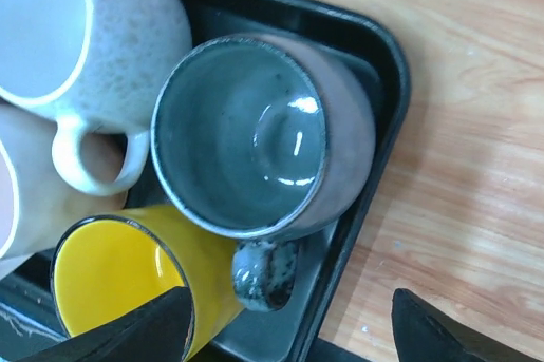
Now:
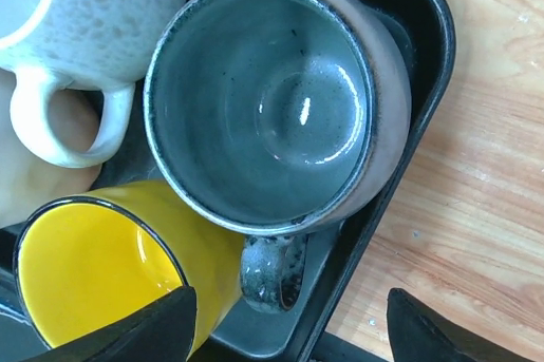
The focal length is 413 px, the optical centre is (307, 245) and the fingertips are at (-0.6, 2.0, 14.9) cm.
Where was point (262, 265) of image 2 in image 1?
[249, 266]
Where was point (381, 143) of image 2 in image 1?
[336, 156]
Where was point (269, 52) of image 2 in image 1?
[259, 93]
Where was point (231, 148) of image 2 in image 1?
[230, 174]
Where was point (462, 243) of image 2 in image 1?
[439, 250]
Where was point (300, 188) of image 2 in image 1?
[291, 206]
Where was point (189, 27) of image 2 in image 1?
[185, 77]
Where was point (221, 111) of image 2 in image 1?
[220, 144]
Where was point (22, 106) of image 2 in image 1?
[60, 146]
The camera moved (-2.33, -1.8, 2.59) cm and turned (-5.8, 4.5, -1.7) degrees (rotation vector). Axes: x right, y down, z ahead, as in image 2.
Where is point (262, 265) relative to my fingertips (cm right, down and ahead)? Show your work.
Match in image 1: (249, 266)
Lens distortion: small
With the camera's turn undone = (249, 266) rotated by (5.8, -4.5, 1.7) degrees = (215, 222)
Shift in x = 215 - 262 = -47 px
Pixels from centre = 215 - 307 = -92 px
Depth = (focal length * move right - pixels from centre * move ahead) / shift = (413 * (-2.33) - (-92) * 2.59) / (-47) = (-962.29 - (-238.28)) / (-47) = -724.01 / (-47) = 15.4 cm
Right of the camera = (x - centre x) * depth / focal length = (262 - 307) * 15.4 / 413 = -1.7 cm
Down from the camera = (y - centre y) * depth / focal length = (265 - 245) * 15.4 / 413 = 0.7 cm
Offset = (right, down, depth) - fingertips = (-1.7, 0.7, 15.4) - (-0.6, 2.0, 14.9) = (-1.1, -1.3, 0.5) cm
If I closed now, would that point be between the fingertips? maybe
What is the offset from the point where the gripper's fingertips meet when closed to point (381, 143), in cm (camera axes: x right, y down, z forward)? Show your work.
Match in image 1: (336, 156)
Lens distortion: small
With the camera's turn undone = (336, 156) rotated by (5.8, -4.5, 1.7) degrees = (307, 112)
Shift in x = 307 - 381 = -74 px
Pixels from centre = 307 - 307 = 0 px
Depth = (focal length * move right - pixels from centre * move ahead) / shift = (413 * (-2.33) - 0 * 2.59) / (-74) = (-962.29 - 0) / (-74) = -962.29 / (-74) = 13.0 cm
Right of the camera = (x - centre x) * depth / focal length = (381 - 307) * 13.0 / 413 = 2.3 cm
Down from the camera = (y - centre y) * depth / focal length = (143 - 245) * 13.0 / 413 = -3.2 cm
Offset = (right, down, depth) - fingertips = (2.3, -3.2, 13.0) - (-0.6, 2.0, 14.9) = (2.9, -5.2, -1.9) cm
If I closed now, would that point be between the fingertips? no
